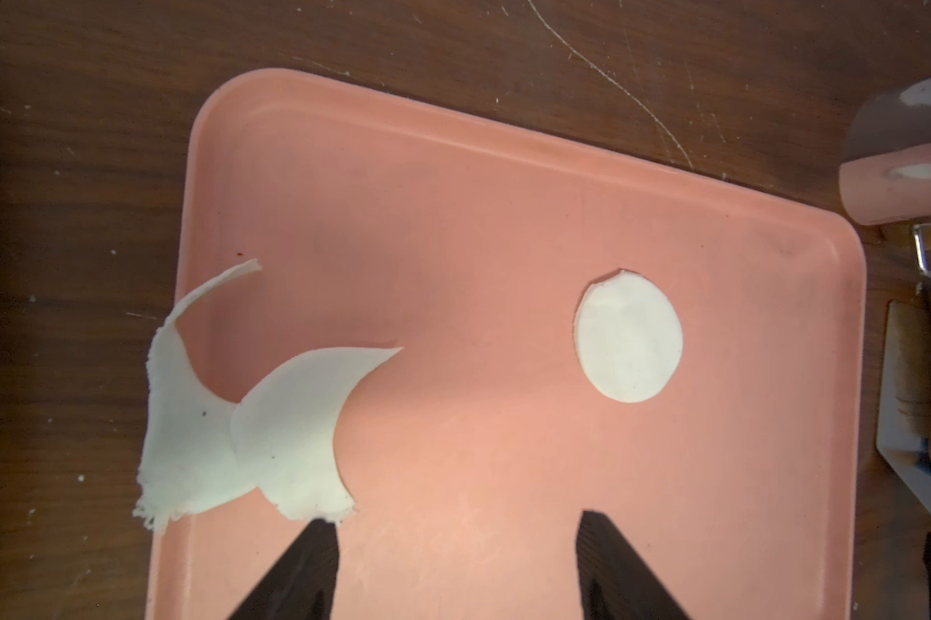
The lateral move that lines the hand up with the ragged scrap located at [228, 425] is 8.0 cm left.
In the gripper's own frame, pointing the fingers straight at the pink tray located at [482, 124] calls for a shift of 2.1 cm right and 8.1 cm up.
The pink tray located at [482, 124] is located 15.9 cm from the end effector's fingertips.
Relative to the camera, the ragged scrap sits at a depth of 14.2 cm.
